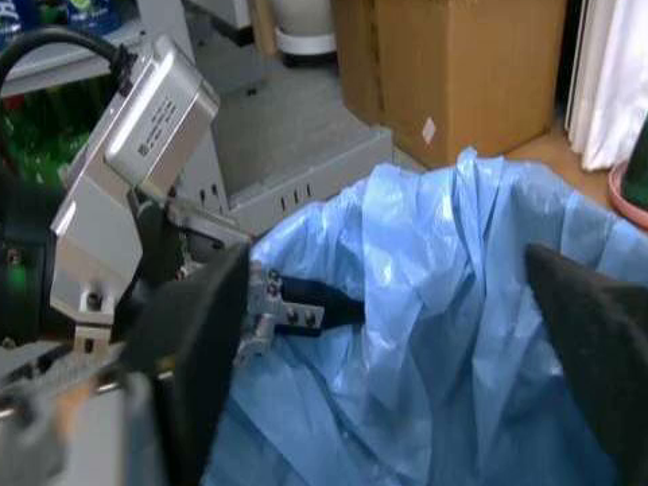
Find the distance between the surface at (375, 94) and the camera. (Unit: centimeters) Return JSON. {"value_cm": 115.1}
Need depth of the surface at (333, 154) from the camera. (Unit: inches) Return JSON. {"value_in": 36.5}
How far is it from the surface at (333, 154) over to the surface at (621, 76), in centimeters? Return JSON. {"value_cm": 58.9}
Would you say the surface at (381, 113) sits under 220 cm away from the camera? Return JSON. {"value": true}
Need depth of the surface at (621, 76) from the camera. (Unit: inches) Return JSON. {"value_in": 32.8}
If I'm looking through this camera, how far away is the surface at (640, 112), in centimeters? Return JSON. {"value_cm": 84.2}
